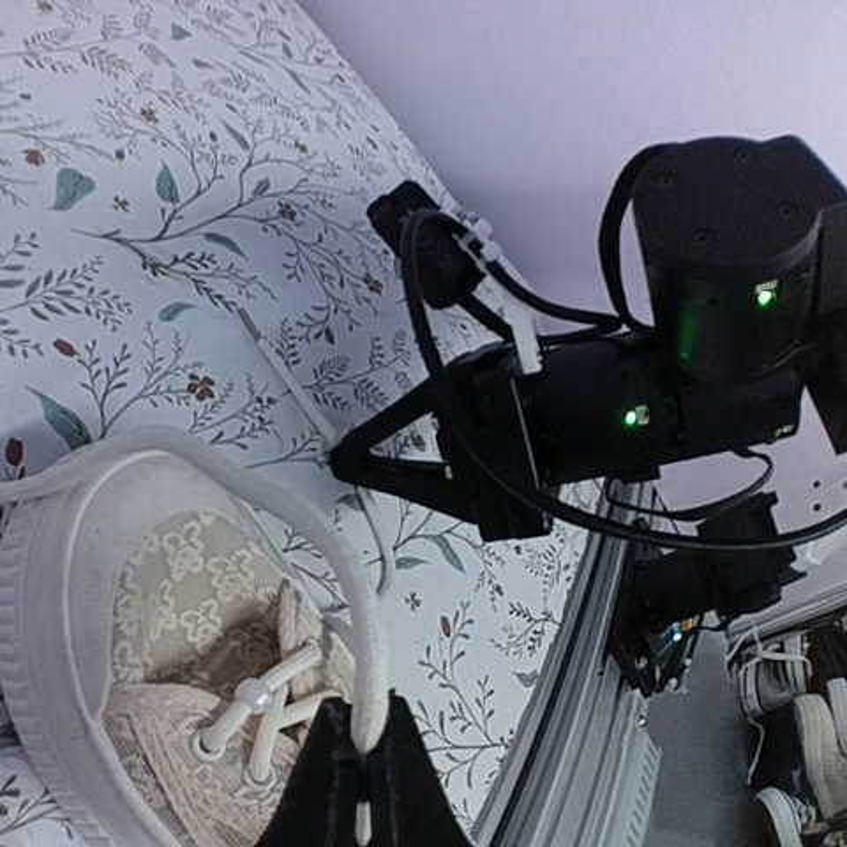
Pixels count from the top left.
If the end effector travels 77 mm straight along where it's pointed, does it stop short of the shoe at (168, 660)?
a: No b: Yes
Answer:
a: No
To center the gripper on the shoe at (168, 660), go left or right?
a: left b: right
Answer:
a: left
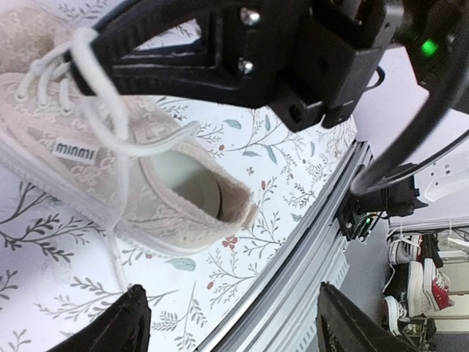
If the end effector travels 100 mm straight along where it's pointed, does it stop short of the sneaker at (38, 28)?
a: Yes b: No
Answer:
b: No
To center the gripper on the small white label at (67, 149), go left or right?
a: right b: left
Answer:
b: left
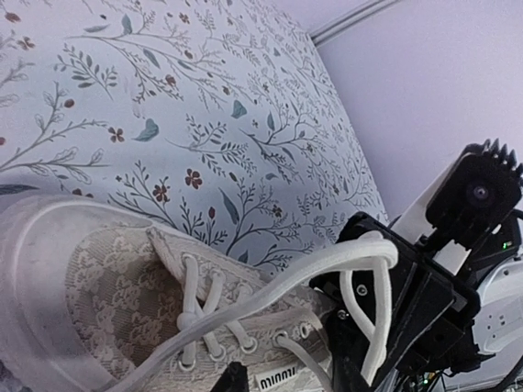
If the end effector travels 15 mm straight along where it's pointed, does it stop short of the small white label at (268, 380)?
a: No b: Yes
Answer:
b: Yes
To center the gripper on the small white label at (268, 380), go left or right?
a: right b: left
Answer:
b: left
